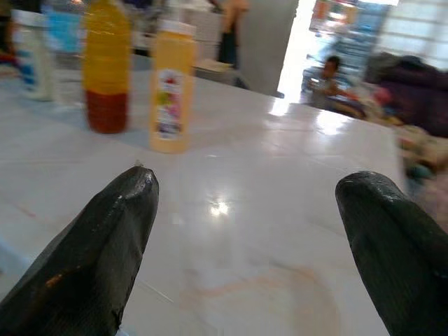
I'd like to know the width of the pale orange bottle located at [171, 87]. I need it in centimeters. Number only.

5.3

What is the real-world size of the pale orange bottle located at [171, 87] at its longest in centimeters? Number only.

16.3

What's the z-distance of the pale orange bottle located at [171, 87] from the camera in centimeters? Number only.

34.7

